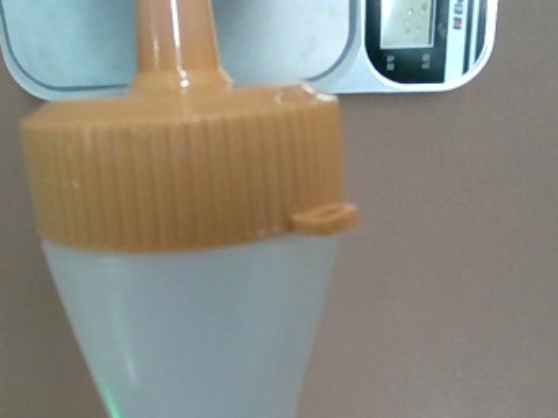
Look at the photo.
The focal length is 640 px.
Which of these is closer to the viewer: pixel (397, 338) or pixel (450, 58)? Tell me briefly.
=> That would be pixel (450, 58).
Is pixel (356, 46) at a shallower depth than pixel (278, 287)? True or false?
=> False
Tell me how far into the scene pixel (112, 163) sits, measured from the camera. Measure in millimeters. Tell me briefly.
=> Maybe 79 mm.
